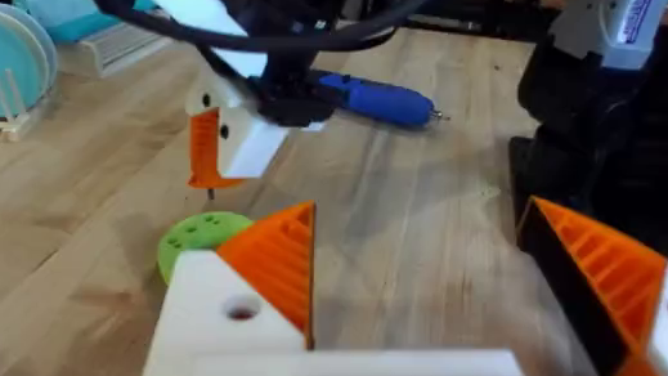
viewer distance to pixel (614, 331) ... 151 mm
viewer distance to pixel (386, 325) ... 351 mm
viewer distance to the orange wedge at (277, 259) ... 155 mm
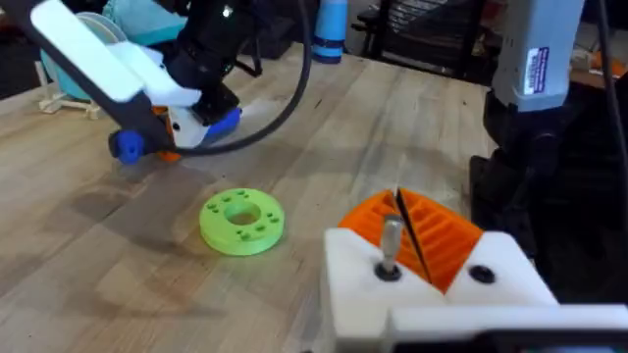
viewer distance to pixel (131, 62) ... 292 mm
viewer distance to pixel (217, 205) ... 384 mm
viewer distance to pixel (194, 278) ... 330 mm
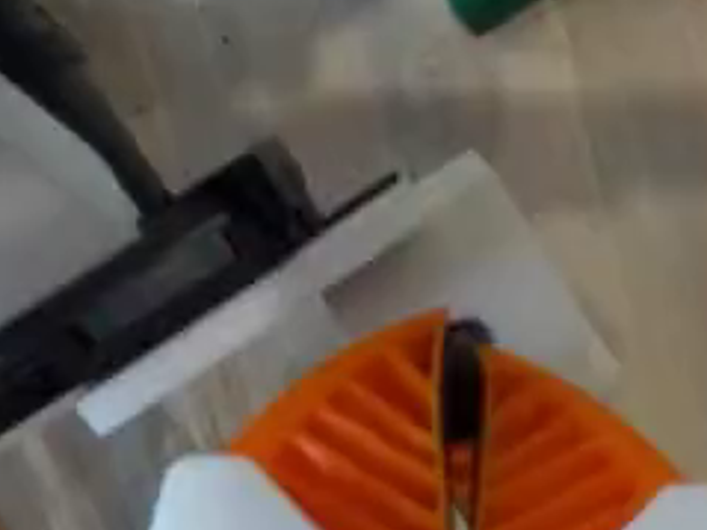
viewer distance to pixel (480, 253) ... 200 mm
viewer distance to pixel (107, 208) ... 181 mm
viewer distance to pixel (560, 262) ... 383 mm
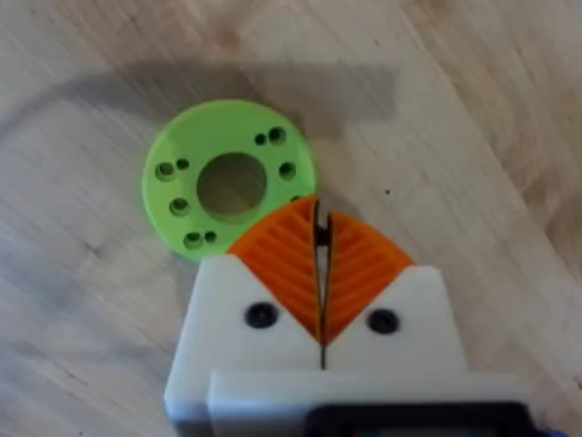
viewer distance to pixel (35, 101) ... 211 mm
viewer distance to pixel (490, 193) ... 285 mm
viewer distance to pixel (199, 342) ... 135 mm
